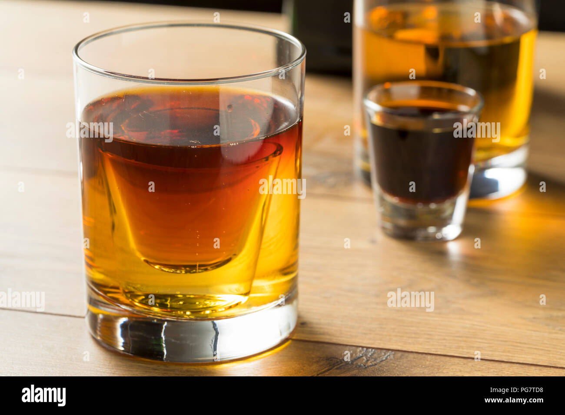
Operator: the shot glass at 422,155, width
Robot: About 44 mm across.
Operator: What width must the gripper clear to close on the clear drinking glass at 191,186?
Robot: The clear drinking glass at 191,186: about 75 mm.
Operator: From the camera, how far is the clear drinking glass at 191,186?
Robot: Around 376 mm.
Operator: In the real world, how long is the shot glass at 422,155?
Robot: Probably 69 mm.
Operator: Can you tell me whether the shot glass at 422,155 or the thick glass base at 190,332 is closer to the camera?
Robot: The thick glass base.
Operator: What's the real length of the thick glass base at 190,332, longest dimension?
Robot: 69 mm, roughly.
